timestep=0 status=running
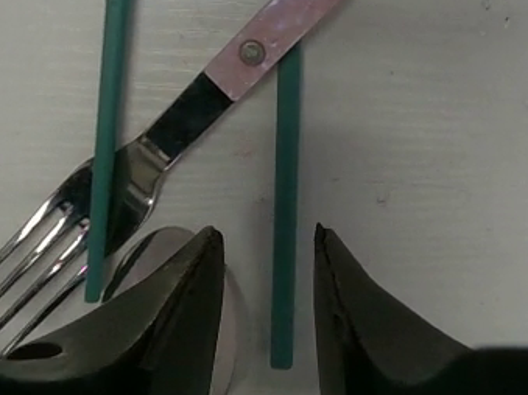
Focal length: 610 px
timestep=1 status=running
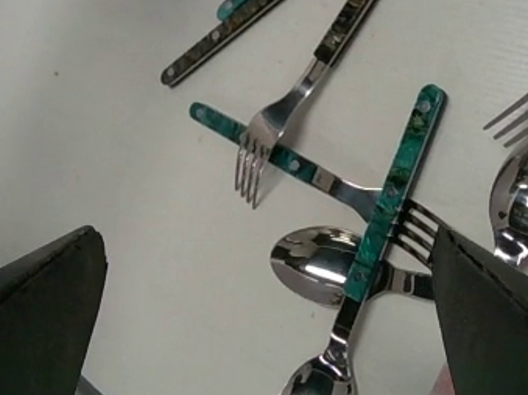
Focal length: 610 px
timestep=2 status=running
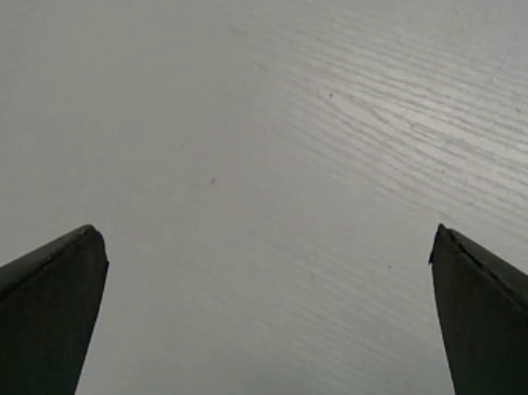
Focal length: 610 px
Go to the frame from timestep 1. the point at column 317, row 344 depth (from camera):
33.9 cm.
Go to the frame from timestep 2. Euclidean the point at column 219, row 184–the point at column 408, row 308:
10.9 cm.
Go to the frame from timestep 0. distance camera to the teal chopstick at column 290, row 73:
15.8 cm.
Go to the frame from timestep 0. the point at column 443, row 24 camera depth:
15.3 cm.
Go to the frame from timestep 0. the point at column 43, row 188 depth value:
17.8 cm.
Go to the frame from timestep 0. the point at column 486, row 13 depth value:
15.1 cm.
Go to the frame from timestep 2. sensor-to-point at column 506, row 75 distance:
27.2 cm.
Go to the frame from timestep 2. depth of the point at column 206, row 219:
30.4 cm.
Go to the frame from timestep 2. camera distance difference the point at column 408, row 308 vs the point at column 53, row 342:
15.0 cm.
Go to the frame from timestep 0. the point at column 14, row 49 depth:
16.3 cm.
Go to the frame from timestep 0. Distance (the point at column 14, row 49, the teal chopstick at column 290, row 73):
7.3 cm.
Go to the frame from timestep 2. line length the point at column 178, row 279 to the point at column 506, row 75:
18.3 cm.
